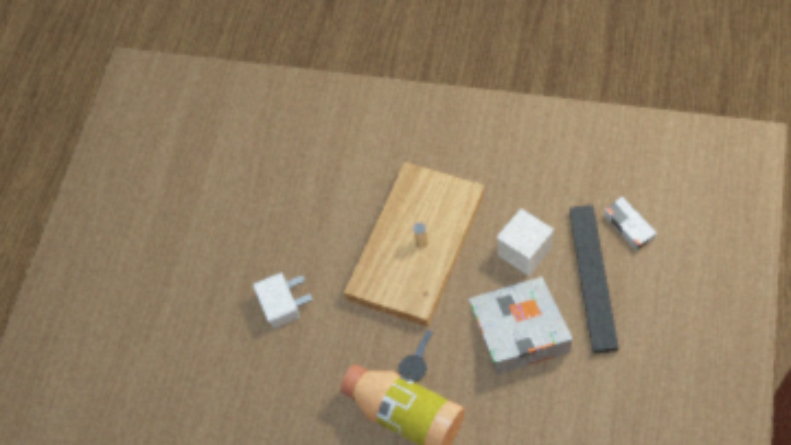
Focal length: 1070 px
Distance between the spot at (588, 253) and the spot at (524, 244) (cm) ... 6.9 cm
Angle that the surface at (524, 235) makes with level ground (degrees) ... 1°
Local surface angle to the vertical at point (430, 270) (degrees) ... 89°
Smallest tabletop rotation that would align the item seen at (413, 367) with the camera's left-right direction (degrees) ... 56°
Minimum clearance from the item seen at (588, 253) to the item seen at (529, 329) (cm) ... 2.0 cm
